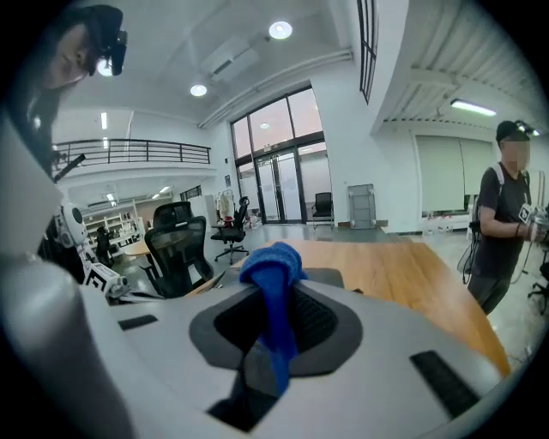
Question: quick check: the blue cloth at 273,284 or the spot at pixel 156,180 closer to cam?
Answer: The blue cloth at 273,284

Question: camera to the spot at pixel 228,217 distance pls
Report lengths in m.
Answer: 5.090 m

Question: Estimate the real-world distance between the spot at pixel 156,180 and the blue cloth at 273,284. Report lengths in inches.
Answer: 234.2 in

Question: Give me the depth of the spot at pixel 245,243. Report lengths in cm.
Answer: 318.0 cm

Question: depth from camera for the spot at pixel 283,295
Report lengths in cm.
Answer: 8.4 cm

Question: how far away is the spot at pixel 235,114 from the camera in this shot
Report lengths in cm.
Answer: 431.5 cm

